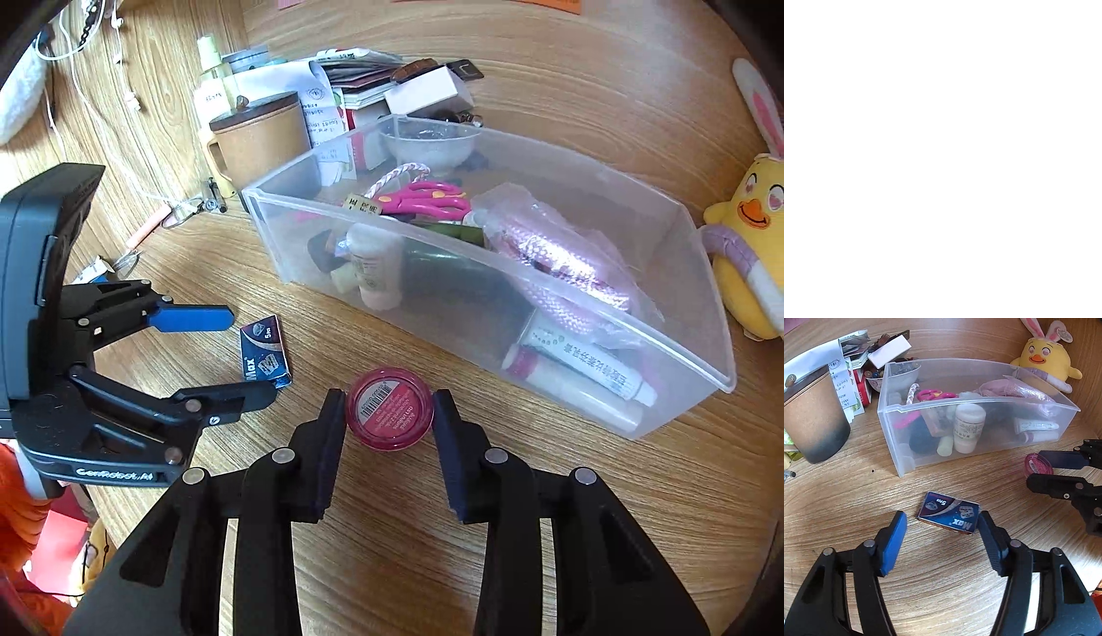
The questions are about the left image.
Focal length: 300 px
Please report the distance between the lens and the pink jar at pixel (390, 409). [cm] 11.9
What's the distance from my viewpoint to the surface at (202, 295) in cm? 21.7
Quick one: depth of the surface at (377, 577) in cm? 9.5
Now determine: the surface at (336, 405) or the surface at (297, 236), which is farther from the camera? surface at (297, 236)
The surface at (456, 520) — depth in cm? 10.9
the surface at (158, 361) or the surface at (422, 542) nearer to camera surface at (422, 542)
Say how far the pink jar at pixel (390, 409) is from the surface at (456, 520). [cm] 5.9
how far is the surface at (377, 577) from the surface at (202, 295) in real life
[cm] 23.2
